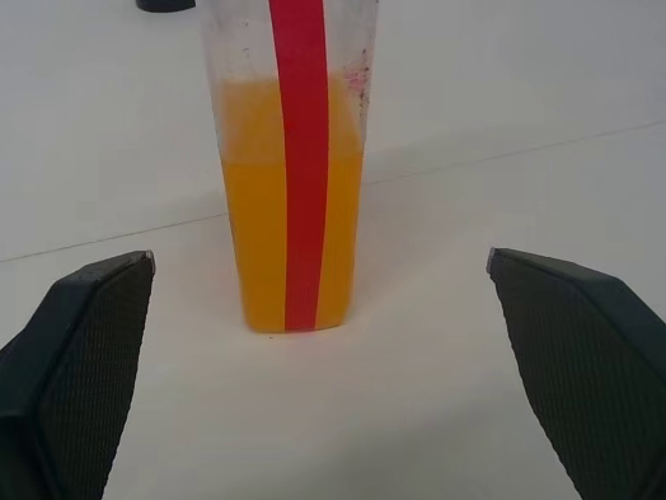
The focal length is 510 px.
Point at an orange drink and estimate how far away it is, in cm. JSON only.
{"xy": [254, 209], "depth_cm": 15.2}
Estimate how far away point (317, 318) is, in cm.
18.6
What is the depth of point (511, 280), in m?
0.10
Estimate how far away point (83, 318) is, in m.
0.07
